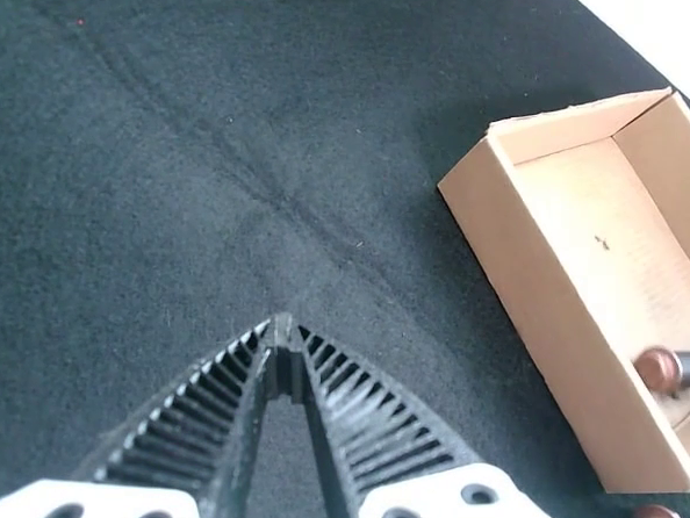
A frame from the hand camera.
From the point at <130, 148>, how far is the point at <361, 246>? [millimetres] No need to be exact.
approximately 91 mm
How far are the point at <0, 378> and the cardboard box at pixel <554, 301> from each other? [millimetres] No need to be exact.
approximately 184 mm
Say how far the point at <275, 306> is from the point at <602, 230>. [millimetres] No need to be exact.
approximately 179 mm
Is the point at <361, 246> nearer the camera than the point at <602, 230> is? Return a boolean.
true
